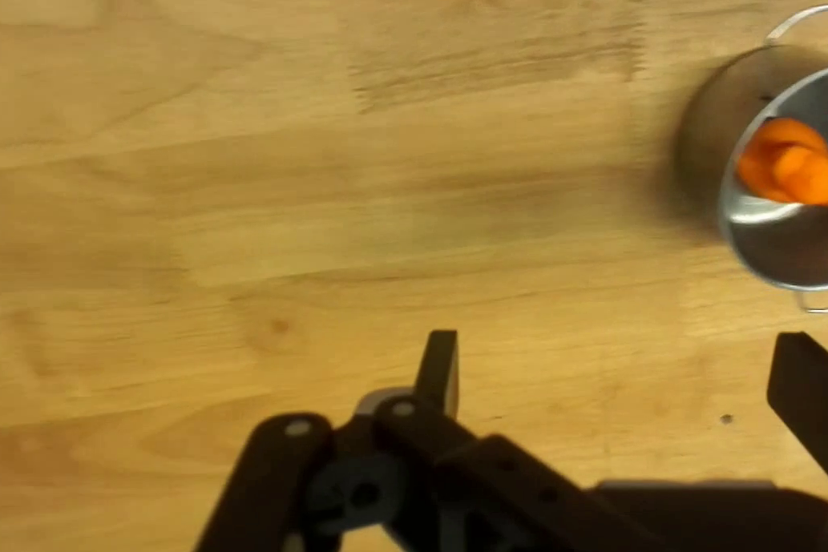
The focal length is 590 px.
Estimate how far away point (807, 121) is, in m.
0.28
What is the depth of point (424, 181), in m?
0.30
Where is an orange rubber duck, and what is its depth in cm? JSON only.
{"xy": [794, 164], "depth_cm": 24.5}
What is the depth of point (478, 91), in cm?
27.6
